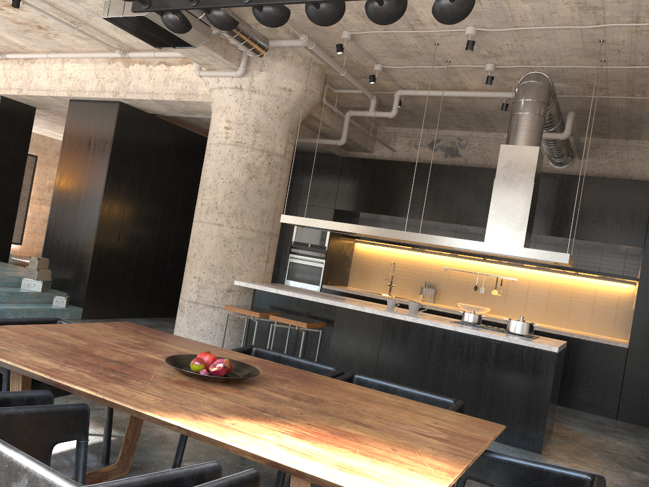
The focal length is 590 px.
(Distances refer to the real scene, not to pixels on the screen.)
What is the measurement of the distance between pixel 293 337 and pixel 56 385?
4548 mm

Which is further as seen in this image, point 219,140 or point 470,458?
point 219,140

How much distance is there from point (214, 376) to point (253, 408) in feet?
1.00

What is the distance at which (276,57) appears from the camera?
6.69 meters

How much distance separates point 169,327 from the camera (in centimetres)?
856

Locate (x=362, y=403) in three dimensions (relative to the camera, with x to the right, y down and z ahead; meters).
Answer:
(0.17, 0.73, 2.65)

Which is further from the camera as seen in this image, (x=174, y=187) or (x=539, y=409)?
(x=174, y=187)

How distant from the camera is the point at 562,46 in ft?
18.8

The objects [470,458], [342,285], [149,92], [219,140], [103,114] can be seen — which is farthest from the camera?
[342,285]

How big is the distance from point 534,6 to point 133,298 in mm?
6599

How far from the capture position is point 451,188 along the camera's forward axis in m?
8.52

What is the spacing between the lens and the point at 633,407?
7.23 metres

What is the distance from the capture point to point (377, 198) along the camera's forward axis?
29.6ft

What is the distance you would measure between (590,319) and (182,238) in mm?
6336

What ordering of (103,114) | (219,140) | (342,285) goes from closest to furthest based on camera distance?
1. (219,140)
2. (103,114)
3. (342,285)

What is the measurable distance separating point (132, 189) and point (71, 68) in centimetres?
189

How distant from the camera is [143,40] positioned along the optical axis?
209 inches

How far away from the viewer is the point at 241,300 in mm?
6904

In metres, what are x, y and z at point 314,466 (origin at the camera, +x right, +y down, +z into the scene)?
(-0.03, 0.67, 1.76)

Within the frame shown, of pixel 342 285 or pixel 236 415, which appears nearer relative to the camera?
pixel 236 415

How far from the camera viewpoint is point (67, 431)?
2098 millimetres

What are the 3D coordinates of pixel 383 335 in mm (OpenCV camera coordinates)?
(588, 923, 5864)

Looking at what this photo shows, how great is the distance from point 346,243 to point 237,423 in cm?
792
